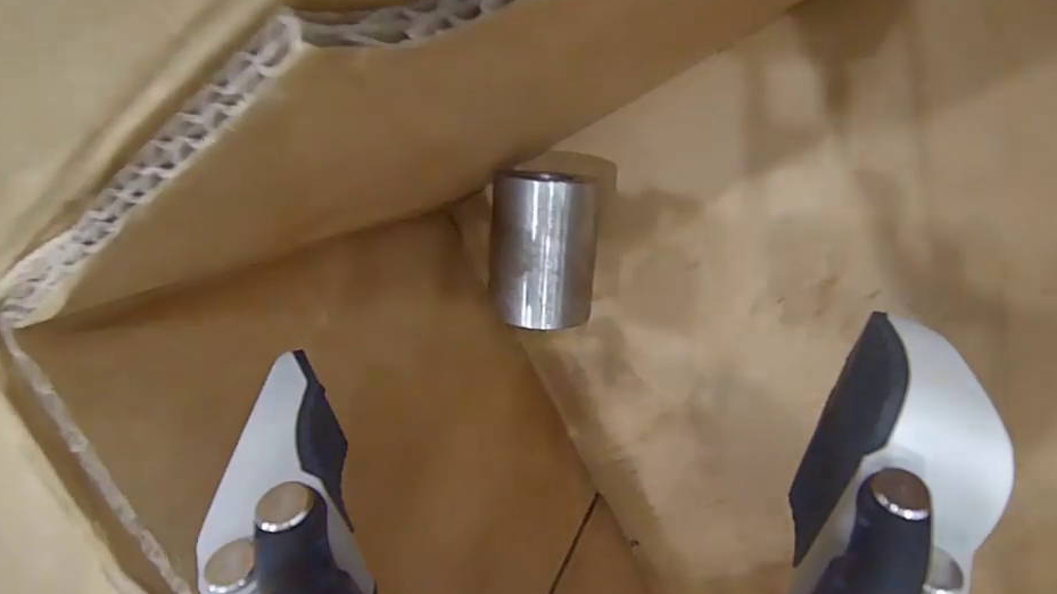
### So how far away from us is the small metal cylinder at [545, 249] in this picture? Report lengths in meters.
0.195 meters

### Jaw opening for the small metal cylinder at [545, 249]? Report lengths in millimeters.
39 millimeters

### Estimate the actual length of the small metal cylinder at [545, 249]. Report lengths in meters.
0.057 meters

